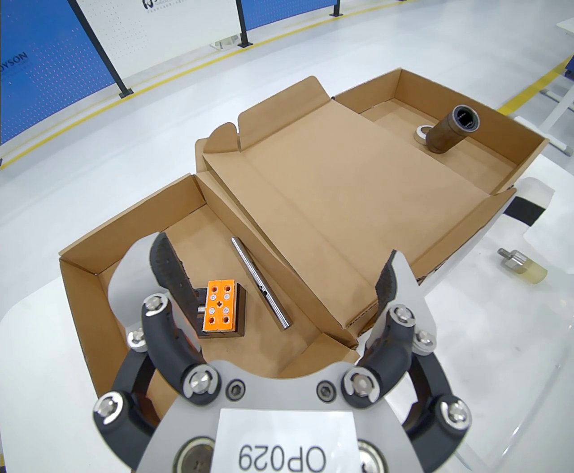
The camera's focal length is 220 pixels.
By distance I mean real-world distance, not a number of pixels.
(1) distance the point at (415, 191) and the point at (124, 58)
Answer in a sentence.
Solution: distance from the point at (415, 191) to the point at (124, 58) is roughly 304.7 centimeters
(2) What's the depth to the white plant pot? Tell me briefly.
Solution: I can't see the white plant pot here.
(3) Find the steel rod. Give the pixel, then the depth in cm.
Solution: (262, 282), 28.7 centimeters
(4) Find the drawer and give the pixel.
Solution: I can't tell, because I don't see any drawer.
